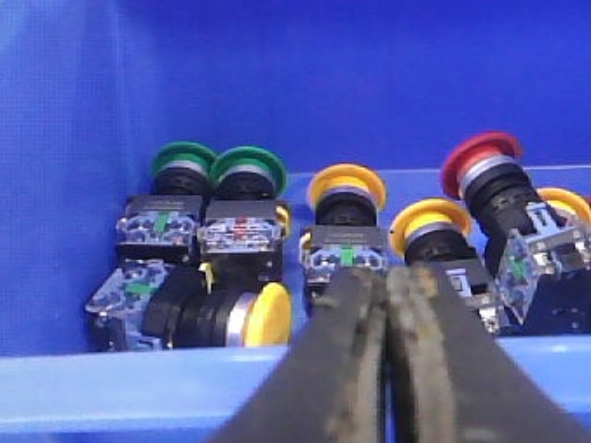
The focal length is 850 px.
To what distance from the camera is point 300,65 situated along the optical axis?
0.432 meters

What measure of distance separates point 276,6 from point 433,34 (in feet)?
0.262

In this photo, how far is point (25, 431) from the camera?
5.43 inches

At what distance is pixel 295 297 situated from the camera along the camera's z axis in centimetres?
38.8

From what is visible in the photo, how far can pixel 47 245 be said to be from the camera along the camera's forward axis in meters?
0.327

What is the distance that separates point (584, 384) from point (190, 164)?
0.311 metres

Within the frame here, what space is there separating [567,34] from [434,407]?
1.221ft

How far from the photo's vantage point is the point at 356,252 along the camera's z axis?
376 millimetres

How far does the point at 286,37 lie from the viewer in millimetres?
424

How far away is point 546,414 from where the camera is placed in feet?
0.267

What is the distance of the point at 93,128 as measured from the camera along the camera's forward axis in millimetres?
376

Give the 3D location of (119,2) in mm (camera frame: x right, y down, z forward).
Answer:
(-83, -103, 406)

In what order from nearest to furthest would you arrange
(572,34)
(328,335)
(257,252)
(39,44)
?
(328,335), (39,44), (257,252), (572,34)

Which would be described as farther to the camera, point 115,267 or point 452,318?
point 115,267

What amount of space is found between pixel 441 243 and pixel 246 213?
3.58 inches

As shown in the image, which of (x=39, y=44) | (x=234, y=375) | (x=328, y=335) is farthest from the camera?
(x=39, y=44)

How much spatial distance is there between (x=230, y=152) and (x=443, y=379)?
346 millimetres

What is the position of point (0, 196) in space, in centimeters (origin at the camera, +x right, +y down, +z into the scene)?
(-9.4, -0.9, 28.9)

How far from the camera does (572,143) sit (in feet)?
1.488

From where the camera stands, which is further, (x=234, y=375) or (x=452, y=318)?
(x=234, y=375)

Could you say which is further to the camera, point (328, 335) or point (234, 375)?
point (234, 375)

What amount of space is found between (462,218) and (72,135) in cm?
16.9

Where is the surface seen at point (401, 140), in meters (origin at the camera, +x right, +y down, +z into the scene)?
(0.057, -0.043, 0.455)
